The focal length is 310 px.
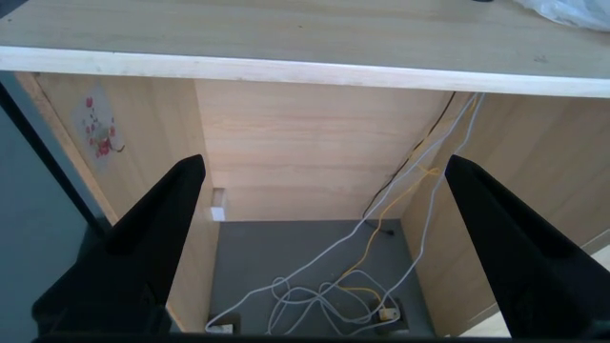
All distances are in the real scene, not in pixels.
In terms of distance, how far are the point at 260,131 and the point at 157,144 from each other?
15.98 inches

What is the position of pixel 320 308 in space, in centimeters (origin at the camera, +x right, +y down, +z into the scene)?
(4.6, 43.4, 106.3)

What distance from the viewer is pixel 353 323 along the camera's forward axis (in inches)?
41.11

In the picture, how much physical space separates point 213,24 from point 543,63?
275mm

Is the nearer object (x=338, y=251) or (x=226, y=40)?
(x=226, y=40)

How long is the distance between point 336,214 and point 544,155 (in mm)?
721

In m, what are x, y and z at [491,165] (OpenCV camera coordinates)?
(0.468, -0.029, 0.816)

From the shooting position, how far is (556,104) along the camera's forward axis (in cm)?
64.8

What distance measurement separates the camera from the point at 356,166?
3.465ft

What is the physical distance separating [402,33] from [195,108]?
62.7 cm

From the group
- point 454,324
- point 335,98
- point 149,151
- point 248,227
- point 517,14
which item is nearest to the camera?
point 517,14

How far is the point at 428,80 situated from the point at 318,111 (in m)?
0.652

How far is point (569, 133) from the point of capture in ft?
2.035

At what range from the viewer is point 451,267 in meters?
0.981

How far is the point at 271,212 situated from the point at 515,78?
102.3 cm

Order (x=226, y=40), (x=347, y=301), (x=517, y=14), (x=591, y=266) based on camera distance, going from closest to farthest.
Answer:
(x=591, y=266), (x=226, y=40), (x=517, y=14), (x=347, y=301)

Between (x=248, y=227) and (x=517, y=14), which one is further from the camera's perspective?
(x=248, y=227)

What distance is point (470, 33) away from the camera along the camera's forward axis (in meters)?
0.304

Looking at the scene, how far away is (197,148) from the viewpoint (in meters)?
0.823

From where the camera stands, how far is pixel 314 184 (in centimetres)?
110.6

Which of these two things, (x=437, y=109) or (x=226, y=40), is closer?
(x=226, y=40)

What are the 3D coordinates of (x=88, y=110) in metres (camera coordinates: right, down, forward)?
(-0.220, -0.067, 0.321)

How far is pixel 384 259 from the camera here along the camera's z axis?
3.912ft
